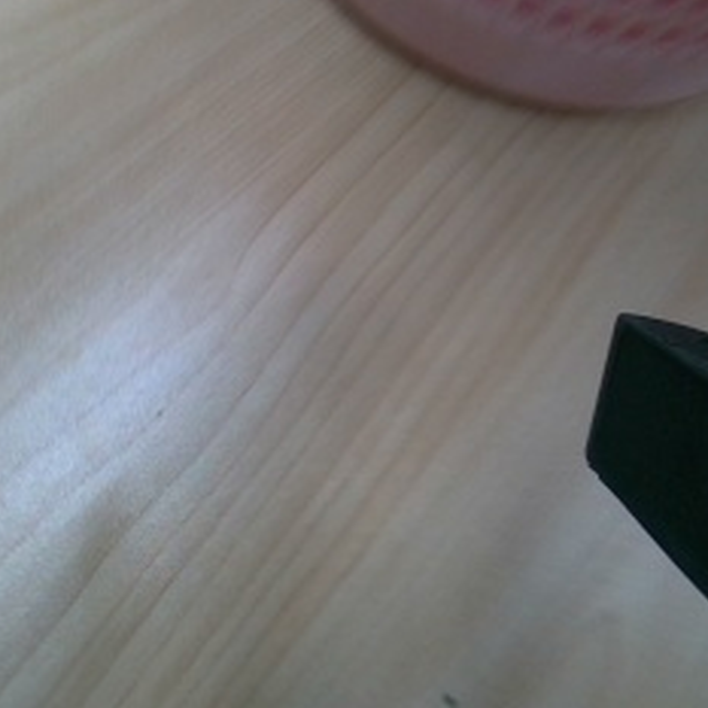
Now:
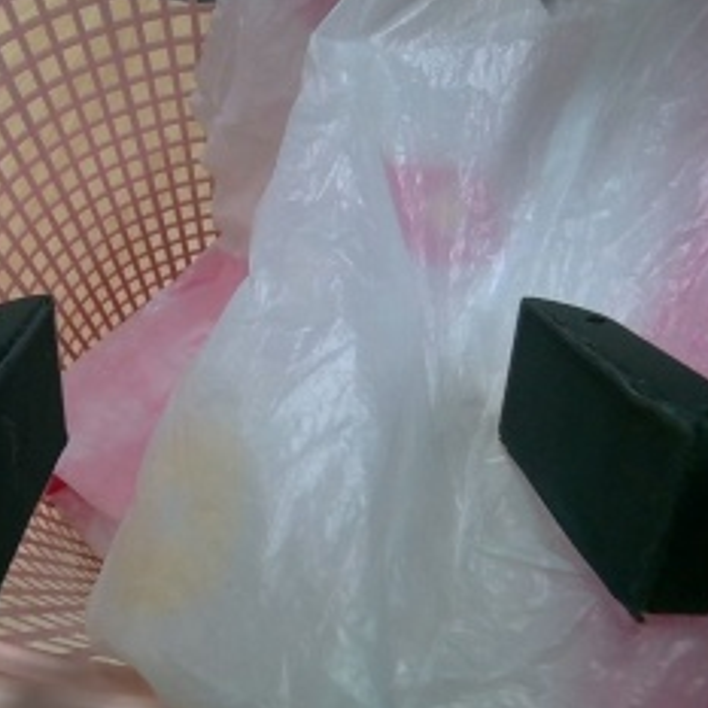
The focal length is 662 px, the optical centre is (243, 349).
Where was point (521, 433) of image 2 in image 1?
on the gripper
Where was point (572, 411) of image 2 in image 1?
on the gripper
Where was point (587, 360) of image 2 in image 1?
on the gripper
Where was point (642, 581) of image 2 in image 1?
on the gripper
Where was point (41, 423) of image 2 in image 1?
on the gripper
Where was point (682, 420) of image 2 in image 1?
on the gripper
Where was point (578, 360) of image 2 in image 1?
on the gripper
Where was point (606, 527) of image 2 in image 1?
on the gripper
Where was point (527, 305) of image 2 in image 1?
on the gripper
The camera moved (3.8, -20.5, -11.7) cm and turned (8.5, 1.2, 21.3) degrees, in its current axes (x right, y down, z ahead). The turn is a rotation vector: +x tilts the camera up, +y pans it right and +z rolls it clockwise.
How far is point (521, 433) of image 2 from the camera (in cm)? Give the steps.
Match in image 1: it moves with the camera, so can't triangulate
Estimated depth ≈ 10.6 cm
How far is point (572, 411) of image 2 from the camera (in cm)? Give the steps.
Match in image 1: it moves with the camera, so can't triangulate
Estimated depth ≈ 9.2 cm
